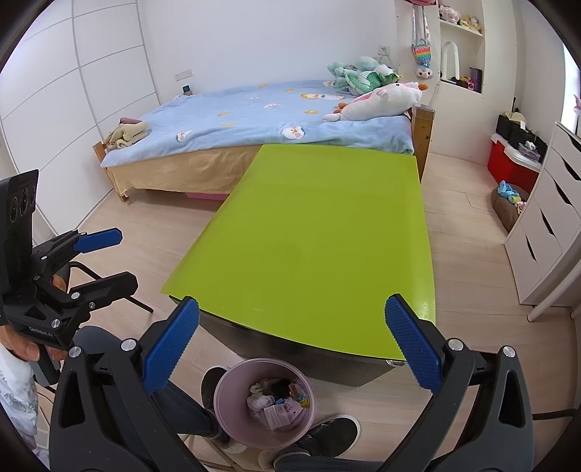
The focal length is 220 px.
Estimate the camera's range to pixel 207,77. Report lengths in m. 1.633 m or so.
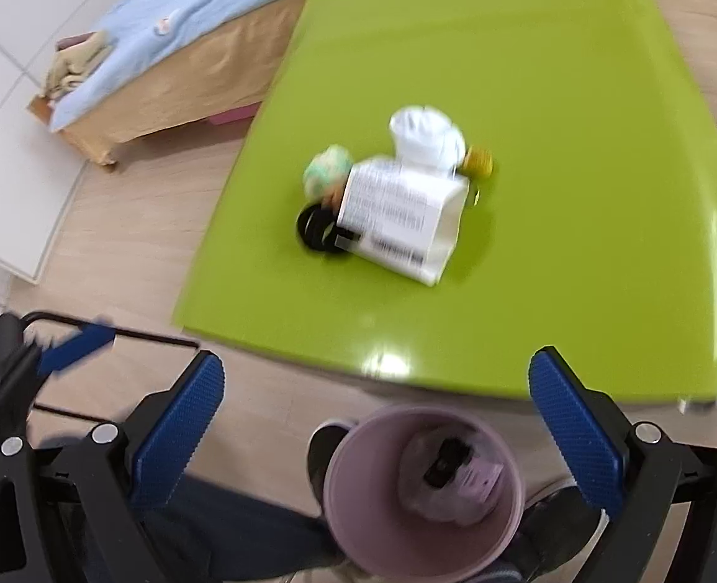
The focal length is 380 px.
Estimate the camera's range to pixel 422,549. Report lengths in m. 0.397 m or so.
